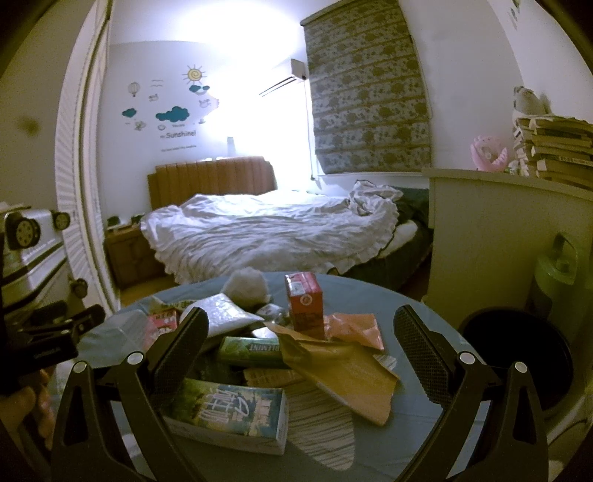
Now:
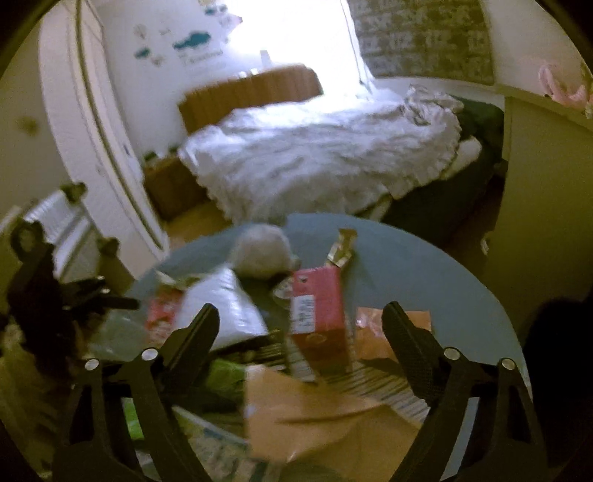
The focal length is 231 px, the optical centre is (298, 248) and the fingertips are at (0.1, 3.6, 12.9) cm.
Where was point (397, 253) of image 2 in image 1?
[348, 289]
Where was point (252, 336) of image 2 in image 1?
[255, 320]
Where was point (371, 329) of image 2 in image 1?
[336, 319]
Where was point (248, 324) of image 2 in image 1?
[249, 315]
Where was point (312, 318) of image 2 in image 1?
[303, 289]
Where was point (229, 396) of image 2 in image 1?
[241, 360]
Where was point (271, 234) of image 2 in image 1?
[256, 273]
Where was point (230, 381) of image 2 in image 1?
[243, 346]
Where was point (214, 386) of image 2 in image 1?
[228, 353]
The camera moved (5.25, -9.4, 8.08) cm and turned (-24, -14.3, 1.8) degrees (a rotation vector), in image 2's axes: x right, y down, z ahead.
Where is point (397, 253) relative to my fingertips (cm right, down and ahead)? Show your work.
Same point in image 1: (348, 289)
Lens distortion: small
Corrected for the turn = (348, 289) rotated by (24, 14.3, -1.8) degrees = (415, 187)
Parallax in y = 187 − 253 = -66 px
Pixels from centre = 187 − 248 = -61 px
Depth = (focal length × move down − pixels from centre × move ahead) / parallax = (231 × (-9.4) − (-61) × 8.08) / (-66) = (-2171.4 − (-492.88)) / (-66) = -1678.52 / (-66) = 25.4 cm
Right of the camera ≈ 11.8 cm
Down from the camera ≈ 0.6 cm
Offset = (right, down, depth) − fingertips = (11.8, 0.6, 25.4) − (0.1, 3.6, 12.9) = (11.7, -3.0, 12.5) cm
Would closing now pinch that exact spot? no
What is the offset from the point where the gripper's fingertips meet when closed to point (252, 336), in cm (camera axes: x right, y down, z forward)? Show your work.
Same point in image 1: (255, 320)
Lens distortion: small
Corrected for the turn = (255, 320) rotated by (24, 14.3, -1.8) degrees = (315, 220)
Parallax in y = 220 − 336 = -116 px
Pixels from centre = 220 − 248 = -28 px
Depth = (focal length × move down − pixels from centre × move ahead) / parallax = (231 × (-9.4) − (-28) × 8.08) / (-116) = (-2171.4 − (-226.24)) / (-116) = -1945.16 / (-116) = 16.8 cm
Right of the camera ≈ -3.5 cm
Down from the camera ≈ 6.8 cm
Offset = (right, down, depth) − fingertips = (-3.5, 6.8, 16.8) − (0.1, 3.6, 12.9) = (-3.6, 3.2, 3.9) cm
Would closing now pinch that exact spot? no
